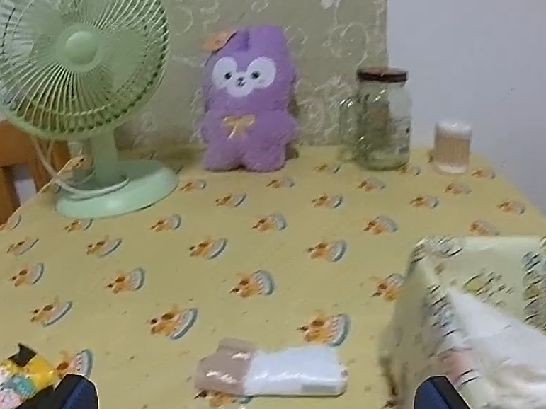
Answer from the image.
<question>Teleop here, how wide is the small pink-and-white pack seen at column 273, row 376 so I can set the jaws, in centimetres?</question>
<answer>3.0 centimetres.</answer>
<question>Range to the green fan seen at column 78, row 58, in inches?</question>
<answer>15.1 inches.</answer>
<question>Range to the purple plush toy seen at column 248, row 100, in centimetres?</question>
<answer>57.5 centimetres.</answer>
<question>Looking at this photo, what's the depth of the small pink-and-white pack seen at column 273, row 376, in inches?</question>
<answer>10.4 inches.</answer>
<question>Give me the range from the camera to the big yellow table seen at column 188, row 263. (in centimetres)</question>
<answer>41.3 centimetres.</answer>
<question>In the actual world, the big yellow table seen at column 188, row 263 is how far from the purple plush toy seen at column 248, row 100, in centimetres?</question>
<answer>28.2 centimetres.</answer>
